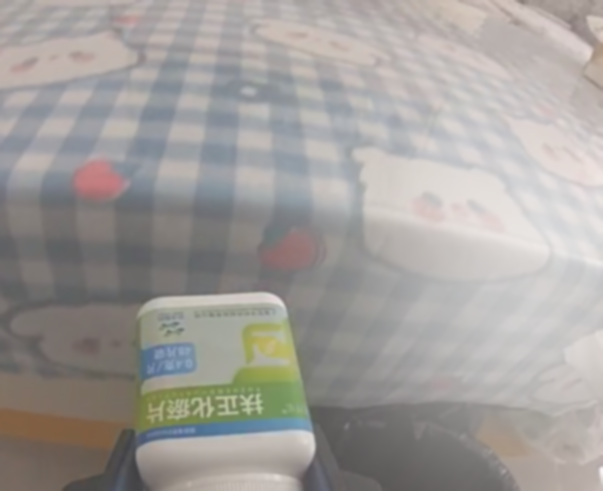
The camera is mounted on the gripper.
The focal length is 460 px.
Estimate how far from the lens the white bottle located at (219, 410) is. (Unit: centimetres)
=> 9.3 cm
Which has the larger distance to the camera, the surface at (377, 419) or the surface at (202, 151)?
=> the surface at (377, 419)
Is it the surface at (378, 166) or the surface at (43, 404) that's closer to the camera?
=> the surface at (378, 166)
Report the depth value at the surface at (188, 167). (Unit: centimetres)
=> 17.8 cm
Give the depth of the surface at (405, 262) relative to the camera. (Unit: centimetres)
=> 19.5 cm
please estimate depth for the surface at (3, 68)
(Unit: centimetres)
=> 22.2 cm
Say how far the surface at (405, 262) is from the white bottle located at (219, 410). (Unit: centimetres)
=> 12.2 cm
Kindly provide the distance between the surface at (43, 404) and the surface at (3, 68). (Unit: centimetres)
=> 28.5 cm
